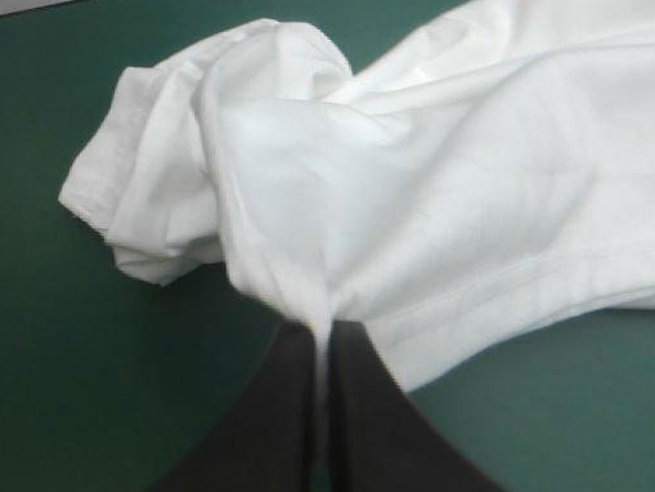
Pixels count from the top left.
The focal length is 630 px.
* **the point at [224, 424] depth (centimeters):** 8
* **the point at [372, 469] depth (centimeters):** 7
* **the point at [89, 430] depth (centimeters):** 29
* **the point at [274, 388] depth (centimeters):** 9
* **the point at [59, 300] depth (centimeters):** 31
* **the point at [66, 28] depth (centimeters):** 34
